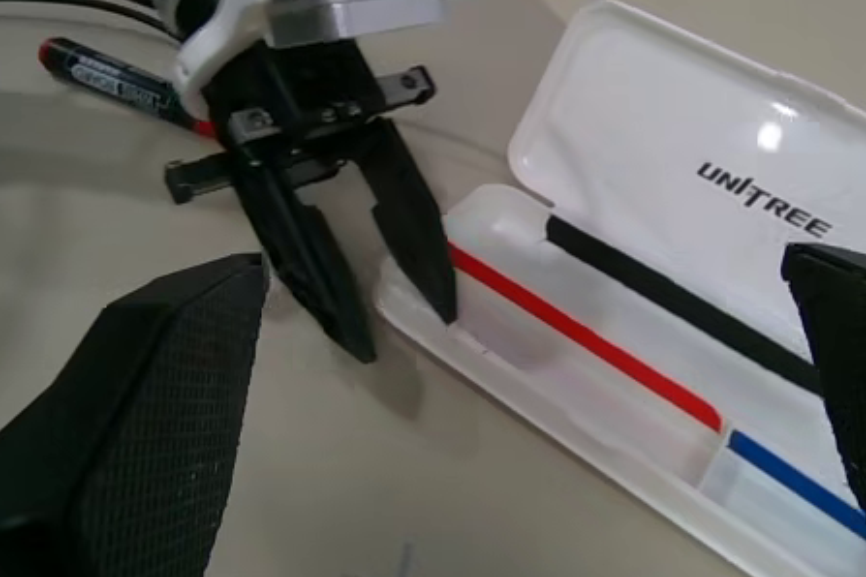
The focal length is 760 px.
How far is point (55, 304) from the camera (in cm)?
27.8
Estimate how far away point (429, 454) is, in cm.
25.1
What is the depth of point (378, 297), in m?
0.297
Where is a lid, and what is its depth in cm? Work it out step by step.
Position in the image: (700, 157)
Endpoints: (732, 312), (836, 98)
Apparent size = √((836 − 732)² + (312 − 98)²) = 238 px
True size ≈ 8.7 cm
Depth = focal length × true size ÷ apparent size = 760 × 8.7 ÷ 238 = 27.8 cm
